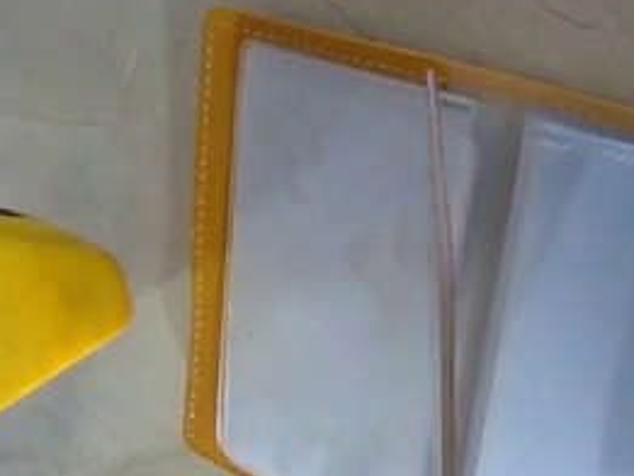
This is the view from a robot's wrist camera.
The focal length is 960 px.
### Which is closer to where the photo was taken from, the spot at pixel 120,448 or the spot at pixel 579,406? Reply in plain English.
Of the spot at pixel 120,448 and the spot at pixel 579,406, the one in front from the camera's view is the spot at pixel 579,406.

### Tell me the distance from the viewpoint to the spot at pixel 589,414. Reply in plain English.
From the lens, the spot at pixel 589,414 is about 5.9 inches away.

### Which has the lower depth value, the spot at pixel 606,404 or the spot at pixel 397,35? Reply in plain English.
Of the two, the spot at pixel 606,404 and the spot at pixel 397,35, the one nearest the camera is the spot at pixel 606,404.

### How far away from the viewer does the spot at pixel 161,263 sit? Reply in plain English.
In camera coordinates, the spot at pixel 161,263 has a depth of 9.4 inches.

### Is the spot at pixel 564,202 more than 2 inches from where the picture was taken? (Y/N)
Y

